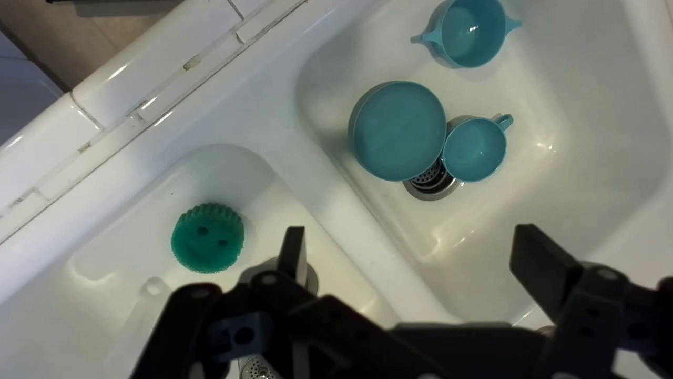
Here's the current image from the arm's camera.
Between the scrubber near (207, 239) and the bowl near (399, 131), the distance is 320 millimeters.
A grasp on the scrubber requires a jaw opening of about 98 millimeters.
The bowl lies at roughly 574 millimeters from the camera.
